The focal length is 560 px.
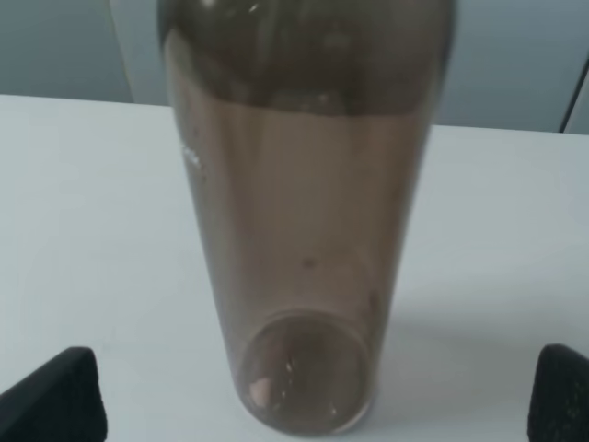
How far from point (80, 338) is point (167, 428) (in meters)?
0.06

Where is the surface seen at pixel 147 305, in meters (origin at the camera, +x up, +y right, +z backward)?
(-0.041, -0.074, -0.278)

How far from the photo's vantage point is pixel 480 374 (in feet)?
0.84

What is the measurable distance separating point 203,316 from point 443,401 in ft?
0.38

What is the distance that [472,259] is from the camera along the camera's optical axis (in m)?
0.30

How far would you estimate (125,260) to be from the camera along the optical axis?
11.73 inches

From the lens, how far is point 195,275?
291 mm

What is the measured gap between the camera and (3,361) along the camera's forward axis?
0.26 metres

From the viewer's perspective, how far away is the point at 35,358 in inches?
10.16

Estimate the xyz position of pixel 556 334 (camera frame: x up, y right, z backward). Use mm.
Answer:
(-54, 124, -270)

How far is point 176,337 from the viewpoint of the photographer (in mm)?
266

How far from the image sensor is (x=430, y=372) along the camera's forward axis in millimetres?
255

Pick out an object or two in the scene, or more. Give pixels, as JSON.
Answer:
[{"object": "bottle", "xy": [304, 230]}]

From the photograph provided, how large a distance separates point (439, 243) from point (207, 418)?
0.506 ft

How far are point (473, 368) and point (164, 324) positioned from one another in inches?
5.73
